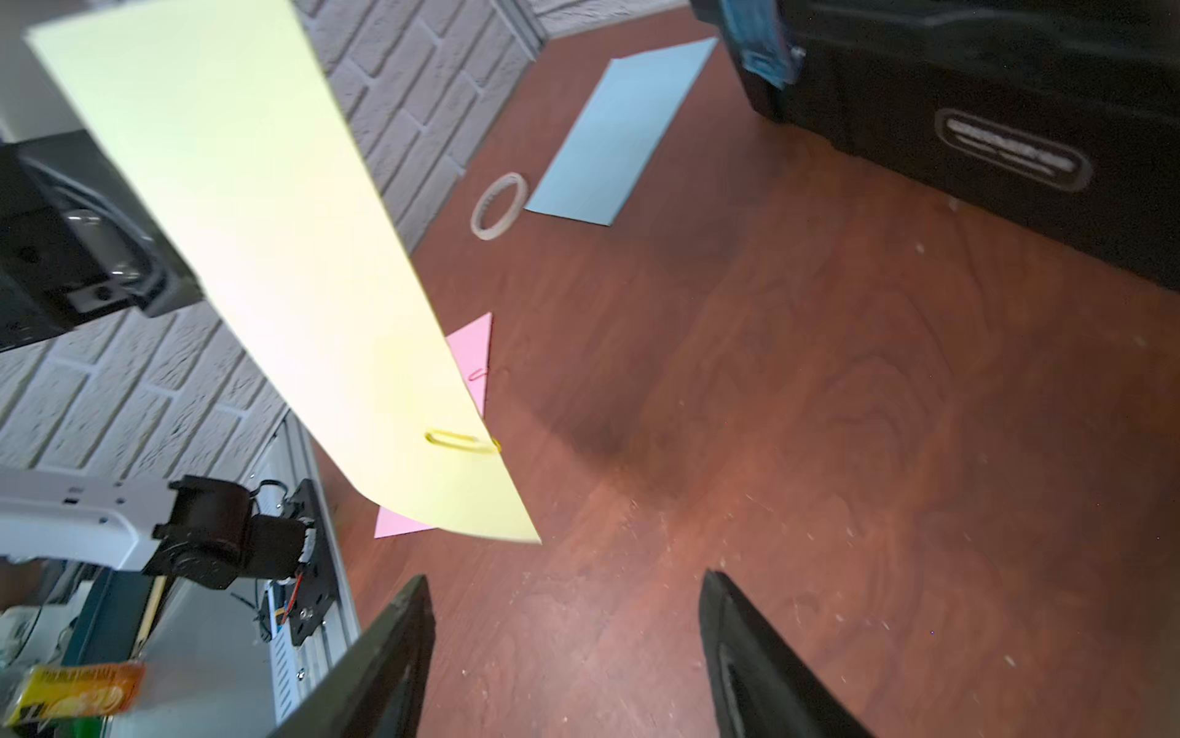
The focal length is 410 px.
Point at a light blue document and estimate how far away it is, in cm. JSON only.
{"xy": [596, 167], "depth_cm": 44.0}
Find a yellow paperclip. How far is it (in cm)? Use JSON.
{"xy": [493, 449], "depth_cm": 14.4}
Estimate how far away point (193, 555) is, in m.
0.40
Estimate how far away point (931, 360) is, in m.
0.21
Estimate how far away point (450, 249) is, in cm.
58.0
